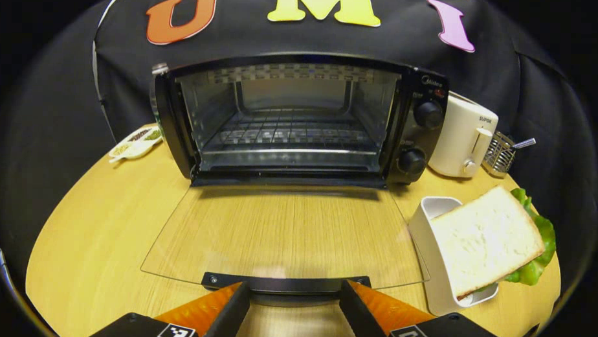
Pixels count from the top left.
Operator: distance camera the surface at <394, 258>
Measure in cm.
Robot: 18.6
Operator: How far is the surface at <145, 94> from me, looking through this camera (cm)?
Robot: 54.5
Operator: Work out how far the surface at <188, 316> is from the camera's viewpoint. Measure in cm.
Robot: 7.1
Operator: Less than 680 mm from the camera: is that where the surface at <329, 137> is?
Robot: yes
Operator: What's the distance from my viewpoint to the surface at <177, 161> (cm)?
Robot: 24.8
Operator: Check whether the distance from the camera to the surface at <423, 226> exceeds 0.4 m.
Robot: no
